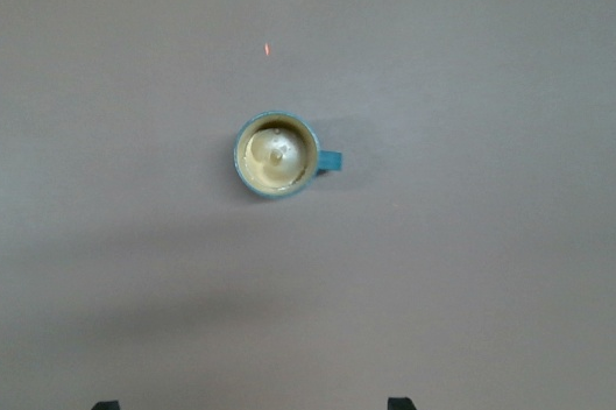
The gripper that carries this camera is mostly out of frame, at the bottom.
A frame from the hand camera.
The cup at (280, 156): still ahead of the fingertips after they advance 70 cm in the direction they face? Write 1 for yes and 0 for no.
0
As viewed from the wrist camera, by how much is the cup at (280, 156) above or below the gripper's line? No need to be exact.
Up 12 cm
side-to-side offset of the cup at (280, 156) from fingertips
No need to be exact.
Right 1 cm
